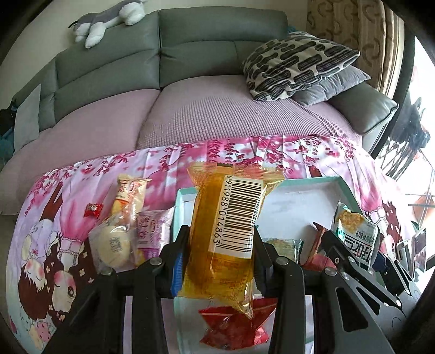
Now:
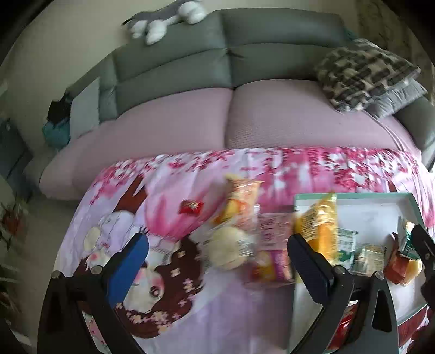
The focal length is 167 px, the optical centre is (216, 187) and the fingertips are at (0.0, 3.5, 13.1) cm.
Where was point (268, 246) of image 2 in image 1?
[142, 244]
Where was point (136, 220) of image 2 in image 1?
[54, 226]
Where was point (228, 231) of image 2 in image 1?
[105, 230]
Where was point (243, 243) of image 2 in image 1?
[114, 240]
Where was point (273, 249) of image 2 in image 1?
[145, 247]
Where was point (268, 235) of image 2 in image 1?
[142, 232]
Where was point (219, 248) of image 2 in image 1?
[99, 246]
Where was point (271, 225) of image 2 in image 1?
[146, 222]
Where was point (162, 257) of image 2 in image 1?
[73, 259]
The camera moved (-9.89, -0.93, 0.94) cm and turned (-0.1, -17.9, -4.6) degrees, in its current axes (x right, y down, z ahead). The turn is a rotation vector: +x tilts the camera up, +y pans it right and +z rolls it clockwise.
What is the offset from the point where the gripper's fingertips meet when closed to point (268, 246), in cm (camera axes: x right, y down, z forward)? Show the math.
Match in image 1: (142, 244)
Lens distortion: too large to triangulate
Depth ≈ 18.8 cm
Right of the camera ≈ 6.2 cm
Down from the camera ≈ 7.2 cm
From the fingertips = (right, down, depth) − fingertips = (6.2, 7.2, 18.8) − (0.0, 3.5, 13.1) = (6.2, 3.7, 5.7) cm
Would the fingertips close on that exact spot? no
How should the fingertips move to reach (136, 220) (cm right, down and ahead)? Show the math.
Match in image 1: (54, 226)
Lens distortion: too large to triangulate
Depth ≈ 29.0 cm
Right of the camera ≈ -15.4 cm
Down from the camera ≈ 6.3 cm
From the fingertips = (right, down, depth) − fingertips = (-15.4, 6.3, 29.0) − (0.0, 3.5, 13.1) = (-15.4, 2.8, 15.9) cm
Would the fingertips close on that exact spot? no
